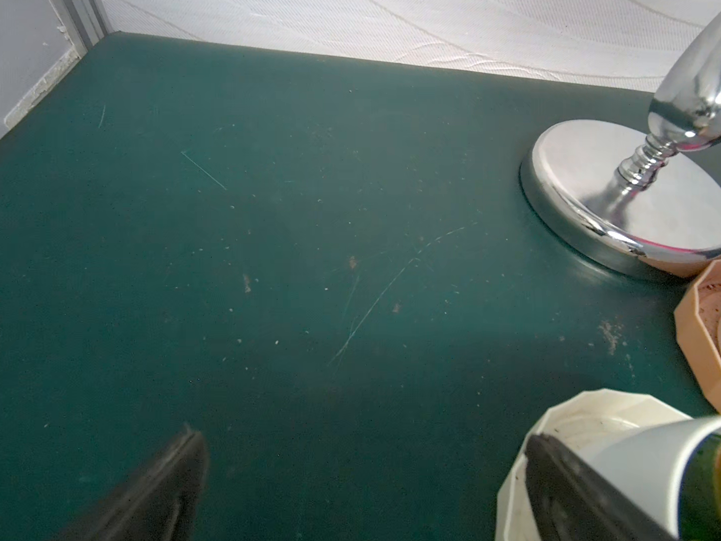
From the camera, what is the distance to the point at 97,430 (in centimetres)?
14.8

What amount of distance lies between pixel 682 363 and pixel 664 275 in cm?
5.6

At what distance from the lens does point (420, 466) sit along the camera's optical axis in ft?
0.492

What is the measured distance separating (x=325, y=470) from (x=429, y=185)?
0.189 m

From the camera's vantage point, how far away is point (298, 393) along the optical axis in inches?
6.42

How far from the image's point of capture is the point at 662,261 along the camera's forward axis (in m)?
0.212

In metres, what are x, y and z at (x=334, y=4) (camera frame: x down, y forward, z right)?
(-0.262, 0.348, -0.027)

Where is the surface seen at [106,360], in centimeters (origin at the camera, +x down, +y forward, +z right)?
(4.0, 16.5, -12.2)

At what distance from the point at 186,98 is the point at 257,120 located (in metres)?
0.069

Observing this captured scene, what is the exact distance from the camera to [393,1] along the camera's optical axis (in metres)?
0.344

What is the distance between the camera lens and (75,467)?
0.461 ft

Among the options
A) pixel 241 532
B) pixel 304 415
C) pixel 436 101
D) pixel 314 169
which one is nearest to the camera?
pixel 241 532

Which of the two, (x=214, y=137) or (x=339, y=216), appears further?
(x=214, y=137)

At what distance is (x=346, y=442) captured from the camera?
153 mm

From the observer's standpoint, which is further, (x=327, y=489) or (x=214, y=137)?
(x=214, y=137)

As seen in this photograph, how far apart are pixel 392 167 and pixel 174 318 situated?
179mm

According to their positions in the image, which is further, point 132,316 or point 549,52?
point 549,52

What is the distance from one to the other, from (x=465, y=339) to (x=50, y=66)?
1.492ft

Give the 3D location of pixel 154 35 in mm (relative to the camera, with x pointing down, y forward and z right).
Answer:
(-247, 375, -230)

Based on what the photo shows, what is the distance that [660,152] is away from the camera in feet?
0.721

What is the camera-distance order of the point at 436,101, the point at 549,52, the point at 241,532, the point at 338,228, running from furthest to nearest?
the point at 549,52
the point at 436,101
the point at 338,228
the point at 241,532

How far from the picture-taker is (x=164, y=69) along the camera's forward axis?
0.315 m

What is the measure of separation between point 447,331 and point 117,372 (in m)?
0.165
